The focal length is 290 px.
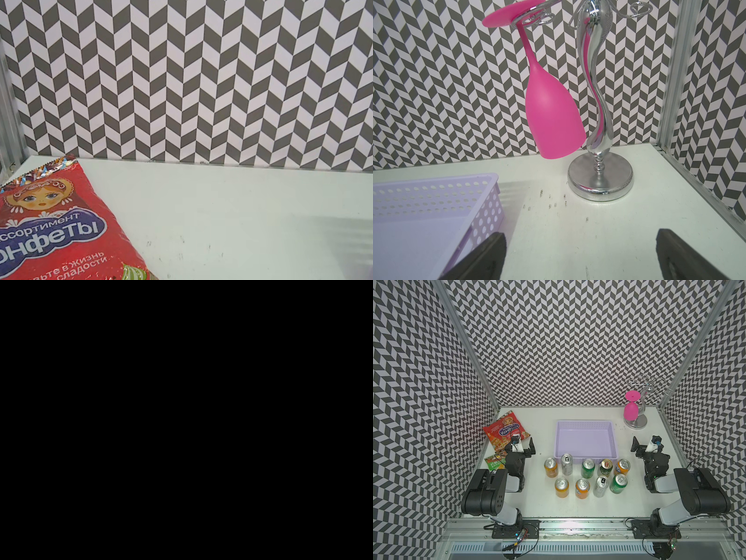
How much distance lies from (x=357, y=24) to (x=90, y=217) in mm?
412

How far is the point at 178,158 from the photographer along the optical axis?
0.494 meters

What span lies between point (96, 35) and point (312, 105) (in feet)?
1.077

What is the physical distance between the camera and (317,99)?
0.466 metres

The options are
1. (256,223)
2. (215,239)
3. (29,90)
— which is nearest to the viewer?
(215,239)

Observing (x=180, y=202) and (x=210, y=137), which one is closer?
(x=180, y=202)

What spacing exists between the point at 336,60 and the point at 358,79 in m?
0.044

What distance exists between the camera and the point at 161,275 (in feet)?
0.898

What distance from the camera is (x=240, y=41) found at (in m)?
0.434

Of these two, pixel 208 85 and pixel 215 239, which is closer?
pixel 215 239

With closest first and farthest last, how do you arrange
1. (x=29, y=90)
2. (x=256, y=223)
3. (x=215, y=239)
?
(x=215, y=239)
(x=256, y=223)
(x=29, y=90)

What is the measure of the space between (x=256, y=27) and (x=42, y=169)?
0.336 meters

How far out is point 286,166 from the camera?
504 millimetres

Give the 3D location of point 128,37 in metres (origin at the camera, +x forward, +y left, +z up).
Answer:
(0.425, 0.084, 0.133)

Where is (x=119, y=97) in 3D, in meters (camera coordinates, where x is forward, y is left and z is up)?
(0.456, 0.104, 0.060)

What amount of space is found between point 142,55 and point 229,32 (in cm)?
12.4

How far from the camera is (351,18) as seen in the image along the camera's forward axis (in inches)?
17.01

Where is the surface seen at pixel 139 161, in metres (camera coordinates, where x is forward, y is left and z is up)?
(0.462, 0.076, -0.035)

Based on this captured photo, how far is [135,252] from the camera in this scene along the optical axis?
24.7 cm

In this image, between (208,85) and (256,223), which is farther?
(208,85)

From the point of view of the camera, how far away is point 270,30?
16.97 inches

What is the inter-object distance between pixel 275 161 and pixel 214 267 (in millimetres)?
254

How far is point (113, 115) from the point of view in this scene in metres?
0.466
